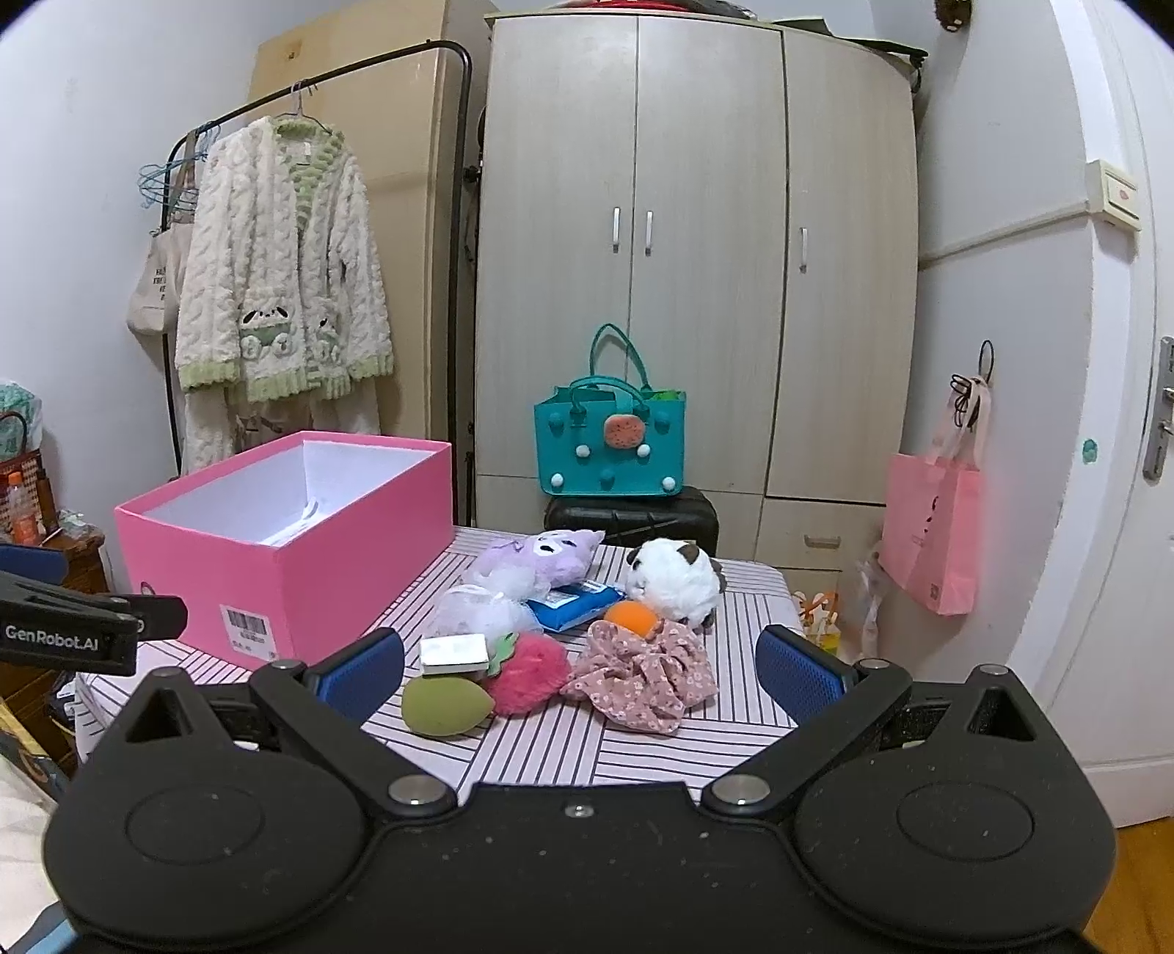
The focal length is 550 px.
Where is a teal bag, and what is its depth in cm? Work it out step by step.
Pixel: (605, 435)
Edge pixels: (534, 409), (684, 409)
Apparent span = 684 − 534 = 150 px
Physical span ≈ 29.3 cm
Depth = focal length × physical span / apparent span = 550 × 29.3 / 150 = 107.4 cm
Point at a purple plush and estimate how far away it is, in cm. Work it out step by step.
Pixel: (560, 558)
Edge pixels: (477, 558), (593, 558)
Apparent span = 593 − 477 = 116 px
Physical span ≈ 10.0 cm
Depth = focal length × physical span / apparent span = 550 × 10.0 / 116 = 47.4 cm
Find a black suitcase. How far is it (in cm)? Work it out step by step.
Pixel: (629, 521)
Edge pixels: (548, 504), (718, 523)
Apparent span = √((718 − 548)² + (523 − 504)²) = 171 px
Physical span ≈ 34.3 cm
Depth = focal length × physical span / apparent span = 550 × 34.3 / 171 = 110.3 cm
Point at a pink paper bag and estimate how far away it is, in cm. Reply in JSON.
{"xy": [931, 551], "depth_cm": 84.9}
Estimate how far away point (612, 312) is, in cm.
115.1
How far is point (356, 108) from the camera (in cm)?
110.8
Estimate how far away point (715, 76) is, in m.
0.931
